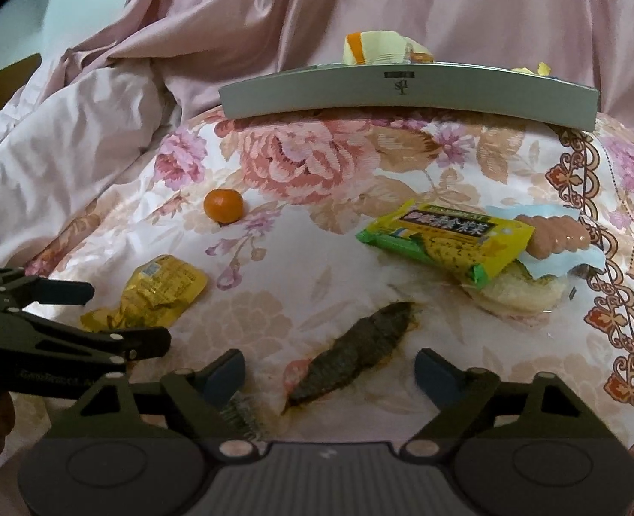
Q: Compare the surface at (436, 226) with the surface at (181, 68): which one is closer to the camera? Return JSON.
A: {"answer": "surface at (436, 226)"}
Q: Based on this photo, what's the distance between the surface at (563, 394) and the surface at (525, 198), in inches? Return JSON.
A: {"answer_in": 8.3}
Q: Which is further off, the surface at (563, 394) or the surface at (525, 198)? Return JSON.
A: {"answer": "surface at (525, 198)"}
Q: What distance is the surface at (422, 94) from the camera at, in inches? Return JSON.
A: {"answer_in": 8.5}
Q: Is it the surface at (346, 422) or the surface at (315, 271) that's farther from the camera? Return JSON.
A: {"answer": "surface at (315, 271)"}
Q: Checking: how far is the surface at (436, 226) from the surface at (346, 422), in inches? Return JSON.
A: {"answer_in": 4.9}
